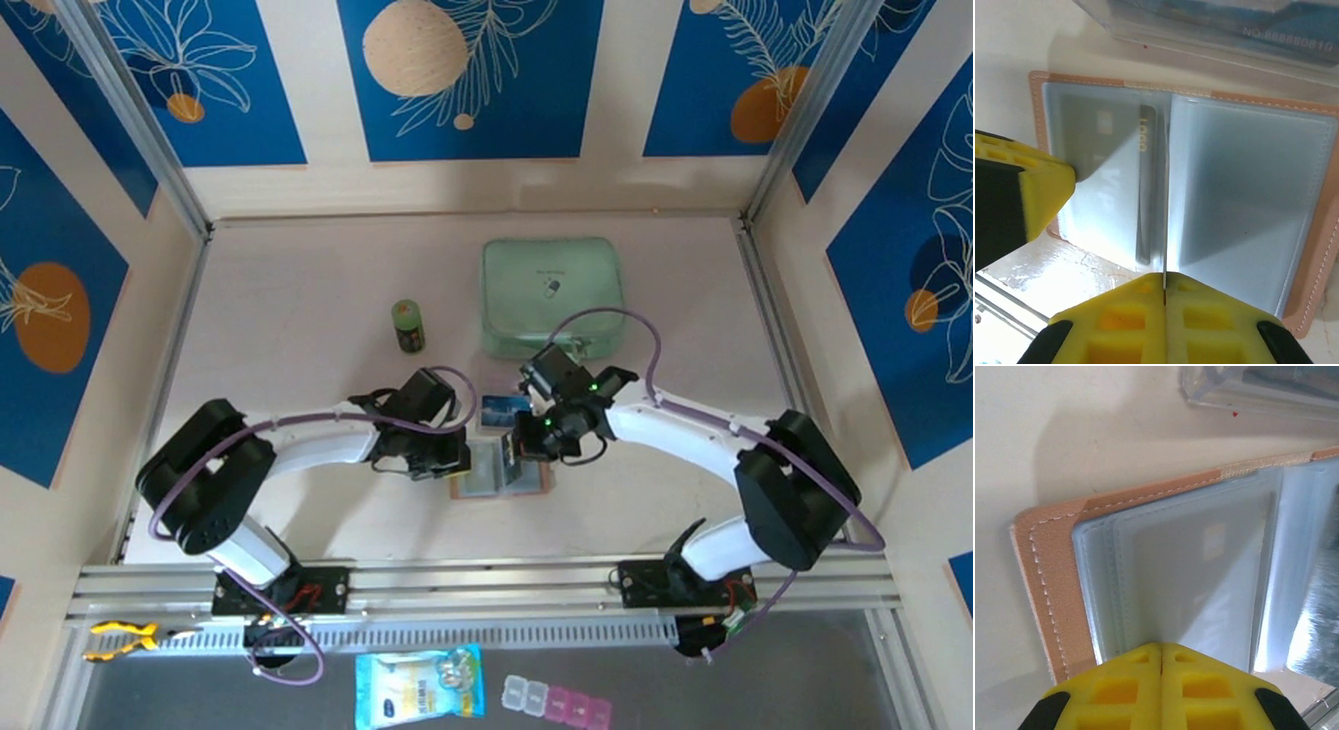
So is the grey card at (1106, 144) further from the camera than 60 millimetres, would you say? Answer yes or no.
Yes
Where along the depth axis is the point at (1078, 66), counting from the camera? A rough figure will do. Say it as you would aloud.
One hundred forty-eight millimetres
Camera-to-point at (1003, 223) range? A rough figure will do. Say it as you would aloud.
One hundred twenty-six millimetres
Estimate the distance that separates the point at (1202, 232) and the grey card at (1106, 144). A rough figure will do. Say it as you would aloud.
Sixty-one millimetres
